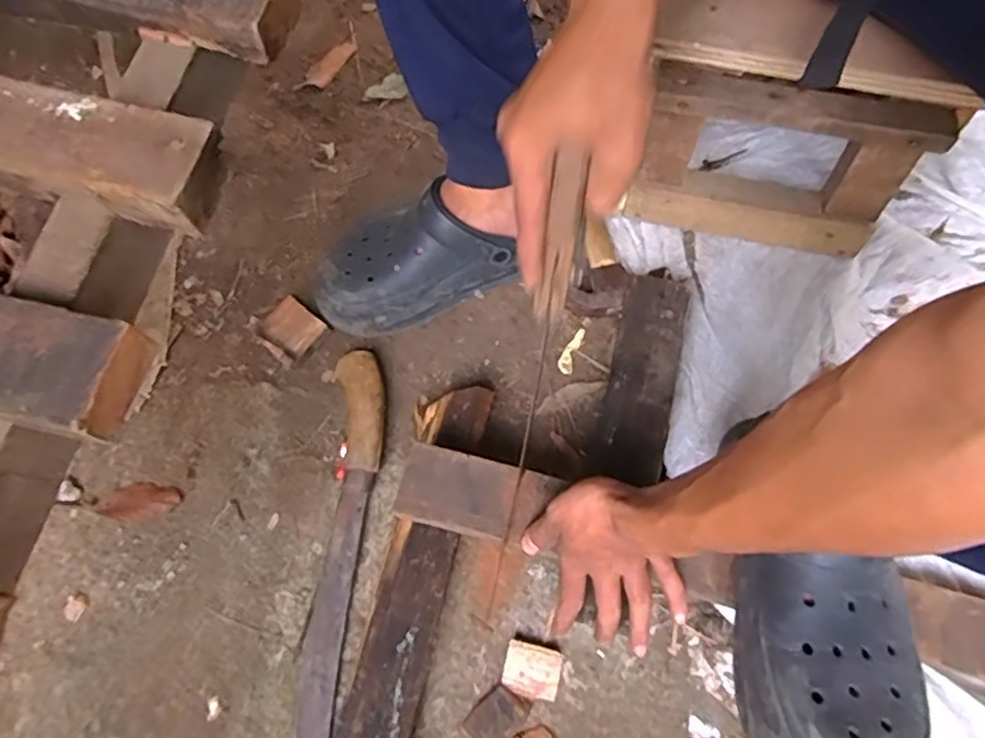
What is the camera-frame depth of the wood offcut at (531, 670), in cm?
54.5
